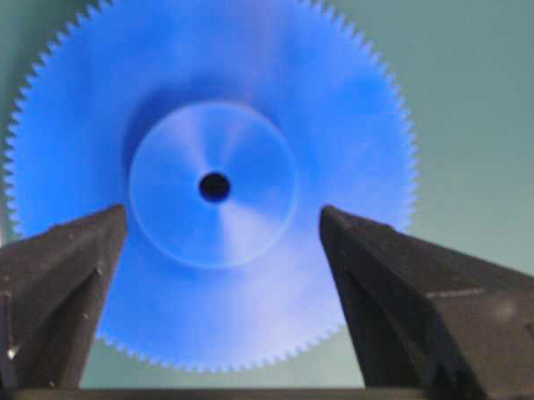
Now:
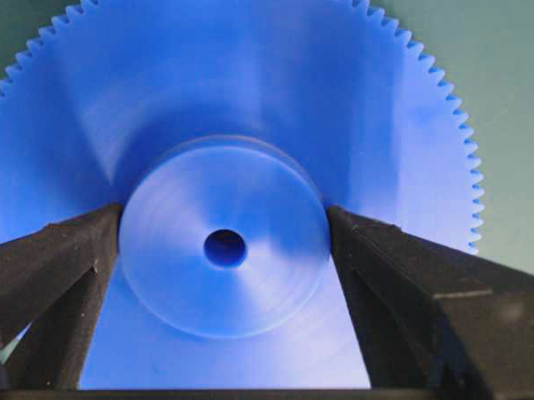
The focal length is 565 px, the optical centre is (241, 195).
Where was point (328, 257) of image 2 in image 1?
[297, 197]
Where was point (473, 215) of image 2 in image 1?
[409, 169]
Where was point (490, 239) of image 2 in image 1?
[426, 195]
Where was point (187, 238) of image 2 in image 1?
[184, 177]
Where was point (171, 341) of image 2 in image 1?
[167, 277]
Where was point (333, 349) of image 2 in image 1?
[302, 286]
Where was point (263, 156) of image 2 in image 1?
[244, 112]
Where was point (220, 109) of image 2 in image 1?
[212, 79]
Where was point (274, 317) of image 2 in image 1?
[253, 249]
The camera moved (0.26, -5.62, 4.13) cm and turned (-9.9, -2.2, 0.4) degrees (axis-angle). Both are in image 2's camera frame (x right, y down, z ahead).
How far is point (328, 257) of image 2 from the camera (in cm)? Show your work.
Match in image 1: (297, 197)
Lens distortion: small
Without the rotation = (297, 197) rotated by (9.9, 2.2, -0.4) degrees = (320, 98)
Parallax in y = 98 - 257 = -159 px
Pixels from centre = 98 - 195 = -97 px
Depth = (focal length * move down - pixels from centre * move ahead) / parallax = (565 * (-5.62) - (-97) * 4.13) / (-159) = (-3175.3 - (-400.61)) / (-159) = -2774.69 / (-159) = 17.5 cm
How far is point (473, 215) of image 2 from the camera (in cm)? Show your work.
Match in image 1: (409, 169)
Lens distortion: small
Without the rotation = (409, 169) rotated by (9.9, 2.2, -0.4) degrees = (437, 67)
Parallax in y = 67 - 215 = -148 px
Pixels from centre = 67 - 195 = -128 px
Depth = (focal length * move down - pixels from centre * move ahead) / parallax = (565 * (-5.62) - (-128) * 4.13) / (-148) = (-3175.3 - (-528.64)) / (-148) = -2646.66 / (-148) = 17.9 cm
